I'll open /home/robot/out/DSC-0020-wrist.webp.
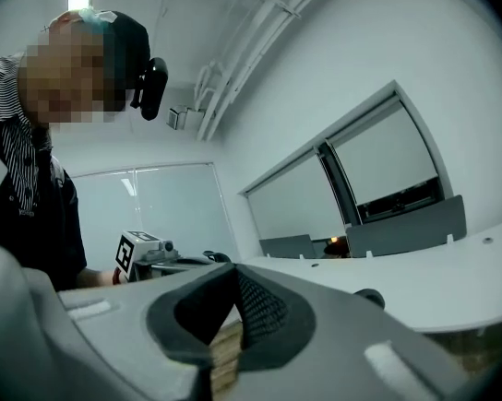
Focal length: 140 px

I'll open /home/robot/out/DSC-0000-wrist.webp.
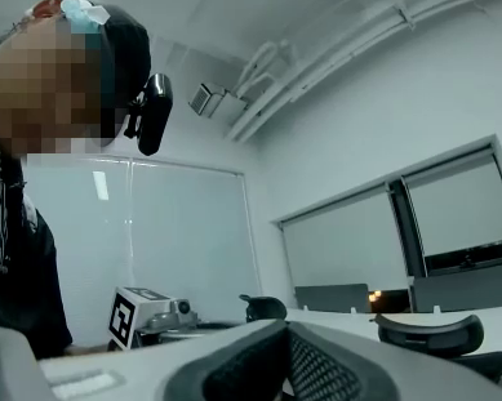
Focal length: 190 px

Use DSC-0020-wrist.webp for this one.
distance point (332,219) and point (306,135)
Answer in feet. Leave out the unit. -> 2.7
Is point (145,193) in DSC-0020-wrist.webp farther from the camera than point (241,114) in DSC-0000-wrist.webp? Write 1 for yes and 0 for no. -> 0
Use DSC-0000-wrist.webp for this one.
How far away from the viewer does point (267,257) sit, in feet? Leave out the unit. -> 7.0
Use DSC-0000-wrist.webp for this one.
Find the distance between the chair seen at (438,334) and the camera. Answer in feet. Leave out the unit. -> 0.9
